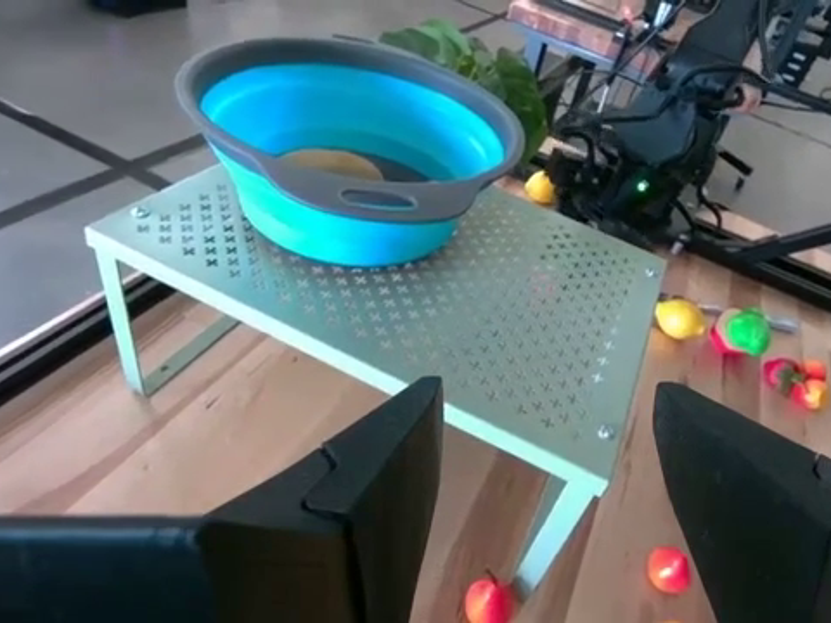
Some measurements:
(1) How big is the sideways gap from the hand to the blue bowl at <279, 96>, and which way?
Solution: For the blue bowl at <279, 96>: 6.3 in to the left.
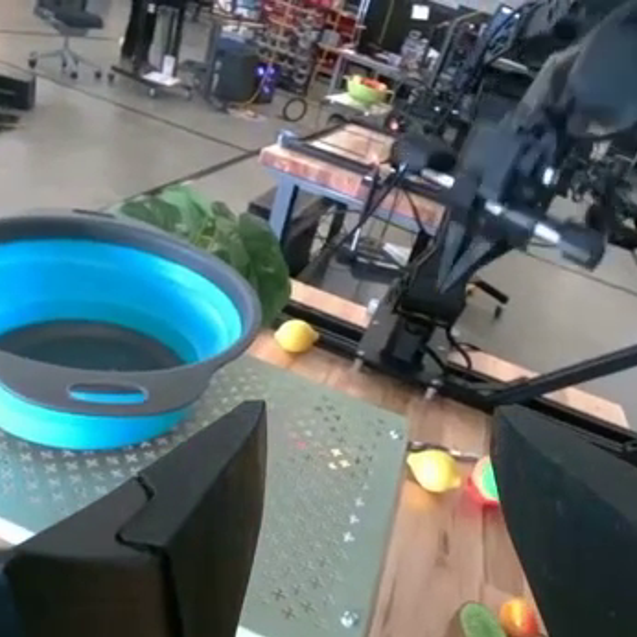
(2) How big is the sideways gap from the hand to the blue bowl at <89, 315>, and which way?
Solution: For the blue bowl at <89, 315>: 7.2 in to the left.
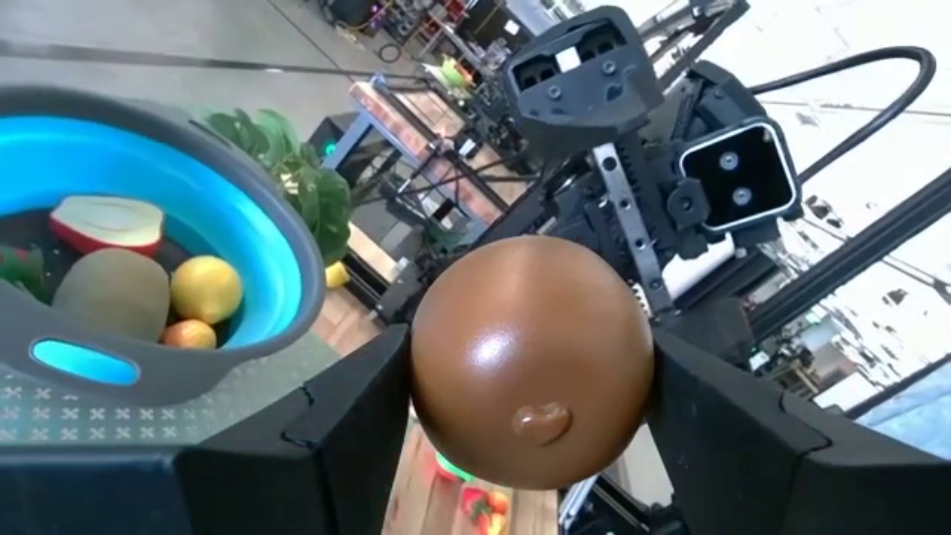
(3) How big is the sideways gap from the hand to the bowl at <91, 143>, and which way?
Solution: For the bowl at <91, 143>: 9.7 in to the left.
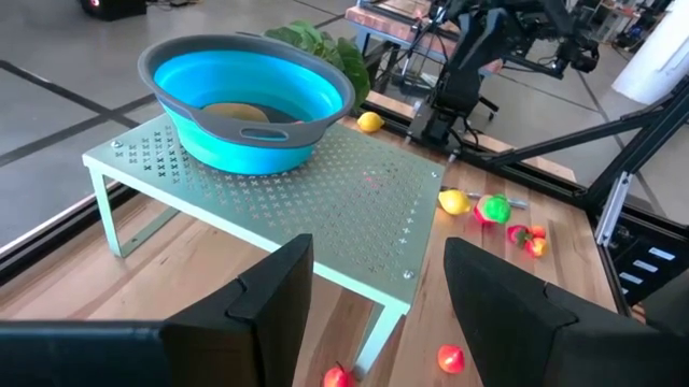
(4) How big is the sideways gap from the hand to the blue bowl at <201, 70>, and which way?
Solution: For the blue bowl at <201, 70>: 6.7 in to the left.
